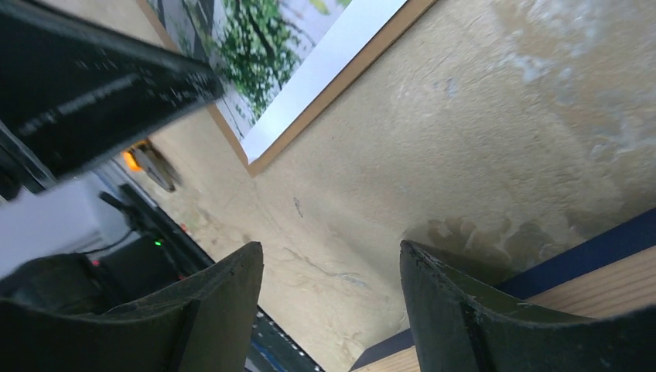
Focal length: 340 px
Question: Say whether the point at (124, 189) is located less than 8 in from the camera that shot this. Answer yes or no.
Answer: No

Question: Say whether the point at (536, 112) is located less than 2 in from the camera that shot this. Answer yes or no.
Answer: No

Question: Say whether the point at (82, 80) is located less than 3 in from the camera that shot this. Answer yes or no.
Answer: No

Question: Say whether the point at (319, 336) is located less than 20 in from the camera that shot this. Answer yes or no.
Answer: Yes

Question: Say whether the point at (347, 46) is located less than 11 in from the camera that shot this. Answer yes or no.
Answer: Yes

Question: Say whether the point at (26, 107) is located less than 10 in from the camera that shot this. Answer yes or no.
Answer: Yes

